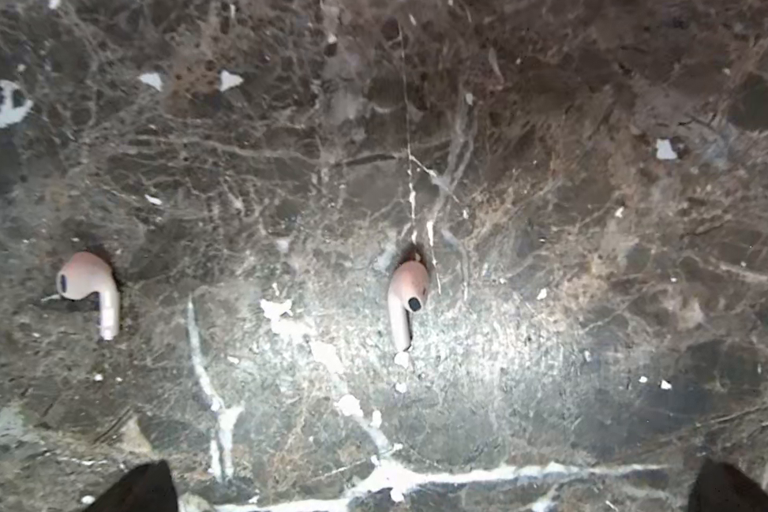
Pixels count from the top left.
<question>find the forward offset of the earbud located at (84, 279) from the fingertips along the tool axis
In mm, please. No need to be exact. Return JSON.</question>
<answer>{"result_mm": 95}</answer>
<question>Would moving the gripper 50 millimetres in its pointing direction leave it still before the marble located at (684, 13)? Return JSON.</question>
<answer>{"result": true}</answer>
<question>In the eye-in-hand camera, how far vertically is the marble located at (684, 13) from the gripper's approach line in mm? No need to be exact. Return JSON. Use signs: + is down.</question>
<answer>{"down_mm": -59}</answer>
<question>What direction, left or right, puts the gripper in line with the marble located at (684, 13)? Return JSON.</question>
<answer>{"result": "right"}</answer>
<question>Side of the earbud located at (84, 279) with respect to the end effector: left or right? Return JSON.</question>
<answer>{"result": "left"}</answer>
